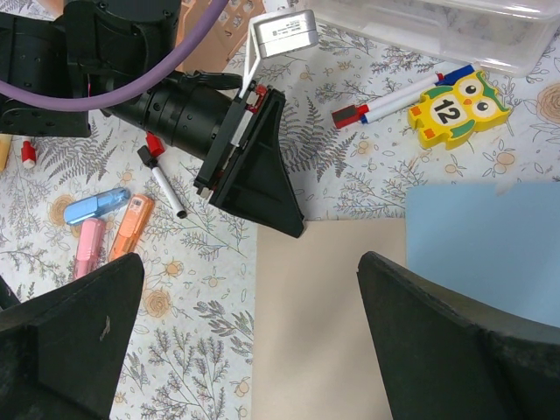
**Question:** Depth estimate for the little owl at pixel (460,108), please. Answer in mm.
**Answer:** 321

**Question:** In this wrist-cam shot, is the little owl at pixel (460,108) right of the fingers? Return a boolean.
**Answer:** true

